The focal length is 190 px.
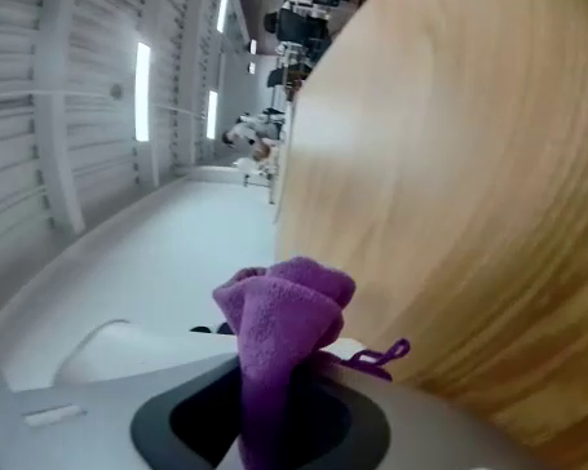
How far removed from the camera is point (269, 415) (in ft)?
0.221

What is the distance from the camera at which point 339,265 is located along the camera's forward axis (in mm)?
258

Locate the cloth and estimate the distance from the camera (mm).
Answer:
[282,318], 81 mm

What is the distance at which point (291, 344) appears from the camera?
78mm

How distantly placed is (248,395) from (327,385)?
38mm

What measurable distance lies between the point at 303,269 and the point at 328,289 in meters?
0.018

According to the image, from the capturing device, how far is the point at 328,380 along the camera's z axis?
65 mm

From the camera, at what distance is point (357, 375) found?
6.8 centimetres

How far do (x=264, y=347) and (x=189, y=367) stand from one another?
0.034m

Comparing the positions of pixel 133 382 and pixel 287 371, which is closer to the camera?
pixel 133 382

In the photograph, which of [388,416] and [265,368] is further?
[265,368]

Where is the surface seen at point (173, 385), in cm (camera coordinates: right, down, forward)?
(-4.2, 5.3, 4.9)

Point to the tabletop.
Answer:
[476, 187]

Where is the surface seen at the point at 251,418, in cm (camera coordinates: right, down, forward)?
(-1.8, 8.7, 6.7)

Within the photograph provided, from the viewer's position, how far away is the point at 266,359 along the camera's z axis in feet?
0.243

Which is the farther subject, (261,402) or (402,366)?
(402,366)

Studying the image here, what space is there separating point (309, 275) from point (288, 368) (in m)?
0.046

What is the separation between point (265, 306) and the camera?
0.083 metres

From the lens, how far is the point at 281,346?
0.076m
